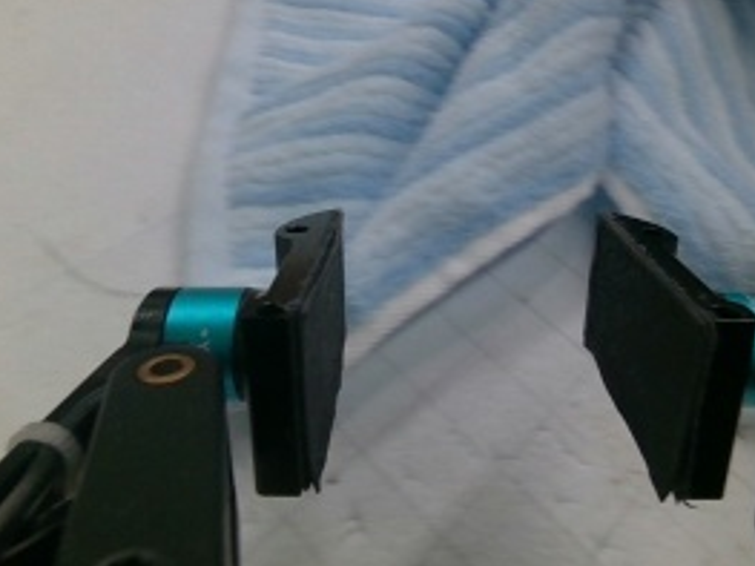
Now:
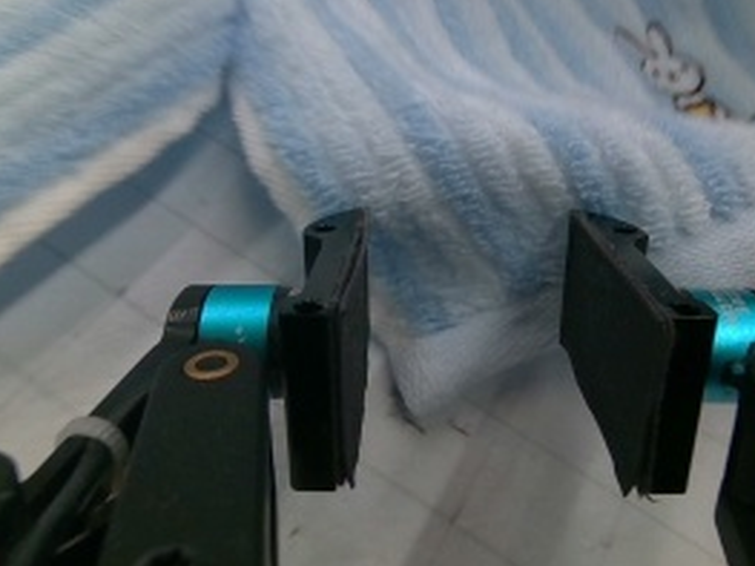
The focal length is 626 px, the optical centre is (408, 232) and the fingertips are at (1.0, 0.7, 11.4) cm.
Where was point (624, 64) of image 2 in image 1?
out of view
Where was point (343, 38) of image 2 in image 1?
[695, 150]
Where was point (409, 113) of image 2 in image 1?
out of view
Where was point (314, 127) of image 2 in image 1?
[688, 206]
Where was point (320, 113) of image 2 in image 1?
[691, 197]
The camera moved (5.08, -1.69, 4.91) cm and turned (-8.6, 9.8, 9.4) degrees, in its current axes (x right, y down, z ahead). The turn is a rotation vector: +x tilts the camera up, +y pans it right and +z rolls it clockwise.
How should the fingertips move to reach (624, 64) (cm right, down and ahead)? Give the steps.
Match in image 1: out of view, so can't triangulate
Depth ≈ 16.7 cm
Right of the camera = (x - centre x) * depth / focal length = (624 - 408) * 16.7 / 626 = 5.8 cm
Down from the camera = (y - centre y) * depth / focal length = (64 - 232) * 16.7 / 626 = -4.5 cm
Offset = (right, down, depth) - fingertips = (5.8, -4.5, 16.7) - (1.0, 0.7, 11.4) = (4.8, -5.2, 5.3) cm
Is that point where the fingertips would close? no
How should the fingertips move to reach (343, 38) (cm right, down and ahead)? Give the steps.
Match in image 1: (695, 150)
Lens distortion: small
With the camera's turn undone = (695, 150) rotated by (8.6, -9.8, -9.4) degrees = (558, 23)
Disparity in x = 558 - 343 = 215 px
Pixels from centre = 558 - 408 = 150 px
Depth = (focal length * move right - pixels from centre * move ahead) / disparity = (626 * 5.08 - 150 * 4.91) / 215 = (3180.08 - 736.5) / 215 = 2443.58 / 215 = 11.4 cm
Right of the camera = (x - centre x) * depth / focal length = (343 - 408) * 11.4 / 626 = -1.2 cm
Down from the camera = (y - centre y) * depth / focal length = (38 - 232) * 11.4 / 626 = -3.5 cm
Offset = (right, down, depth) - fingertips = (-1.2, -3.5, 11.4) - (1.0, 0.7, 11.4) = (-2.2, -4.2, 0.0) cm
Is that point where the fingertips would close? no
